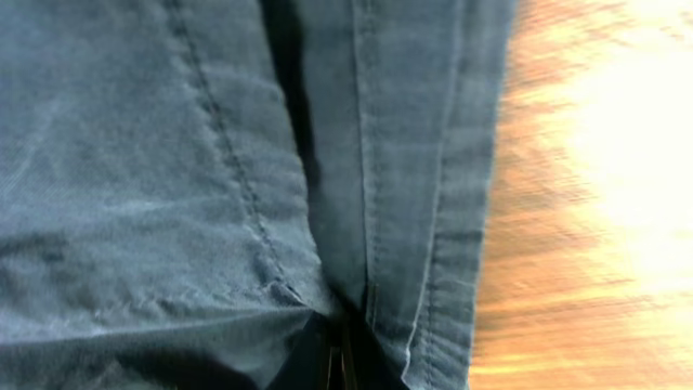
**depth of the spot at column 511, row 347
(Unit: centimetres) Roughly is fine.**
9 centimetres.

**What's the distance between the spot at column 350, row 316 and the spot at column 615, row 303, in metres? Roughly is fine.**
0.06 metres.

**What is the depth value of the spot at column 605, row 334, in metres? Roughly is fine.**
0.09 metres.

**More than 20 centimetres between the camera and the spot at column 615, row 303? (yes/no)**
No.

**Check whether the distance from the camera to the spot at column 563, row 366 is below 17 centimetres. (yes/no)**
Yes.

